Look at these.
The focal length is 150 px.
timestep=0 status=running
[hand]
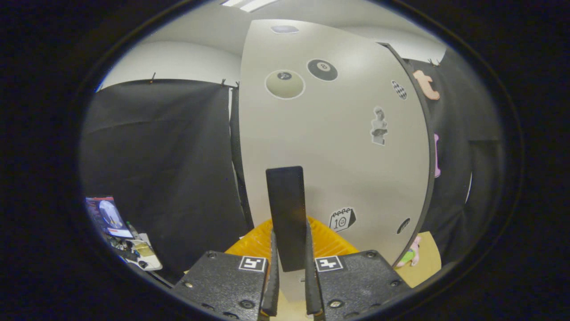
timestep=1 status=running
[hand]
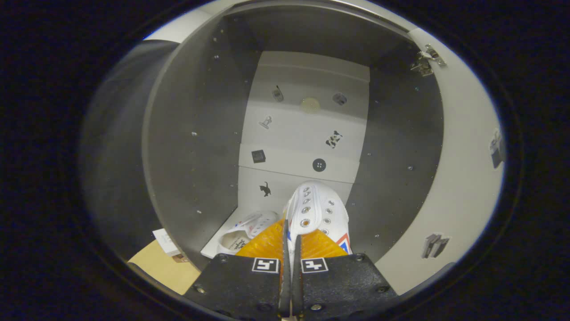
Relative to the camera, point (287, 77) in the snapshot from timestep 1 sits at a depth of 238 mm.
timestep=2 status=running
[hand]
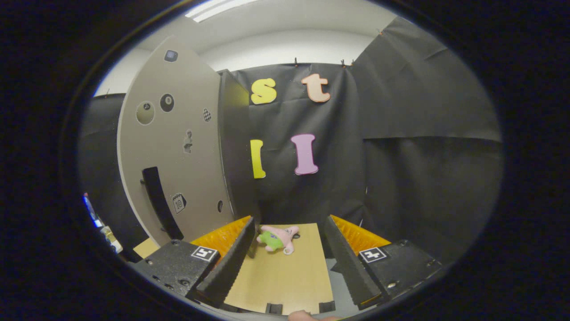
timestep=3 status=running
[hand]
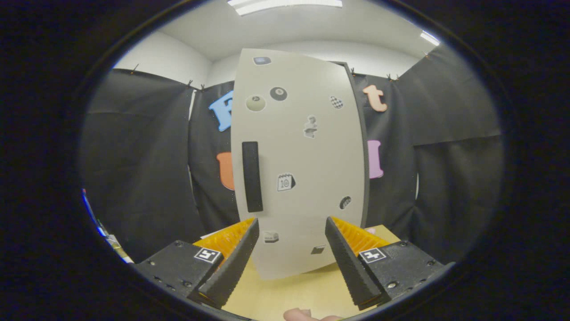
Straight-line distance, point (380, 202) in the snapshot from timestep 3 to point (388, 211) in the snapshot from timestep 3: 131 mm.
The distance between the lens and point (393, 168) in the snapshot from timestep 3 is 879 mm.
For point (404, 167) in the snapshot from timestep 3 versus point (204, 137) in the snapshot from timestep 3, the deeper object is point (204, 137) in the snapshot from timestep 3.
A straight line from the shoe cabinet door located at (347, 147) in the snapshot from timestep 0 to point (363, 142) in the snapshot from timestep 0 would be 27 mm long.
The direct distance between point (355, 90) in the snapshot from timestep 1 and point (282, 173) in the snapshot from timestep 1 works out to 247 mm.
